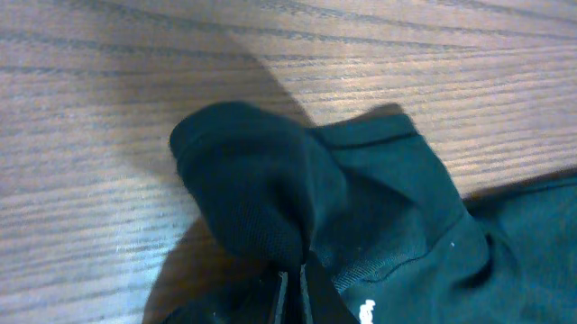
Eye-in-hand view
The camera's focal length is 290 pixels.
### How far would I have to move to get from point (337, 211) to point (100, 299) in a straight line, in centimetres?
13.3 cm

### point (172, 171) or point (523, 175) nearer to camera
point (172, 171)

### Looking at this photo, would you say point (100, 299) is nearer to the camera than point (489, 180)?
yes

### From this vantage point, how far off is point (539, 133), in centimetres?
21.2 cm

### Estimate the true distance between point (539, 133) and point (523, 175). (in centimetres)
3.3 cm

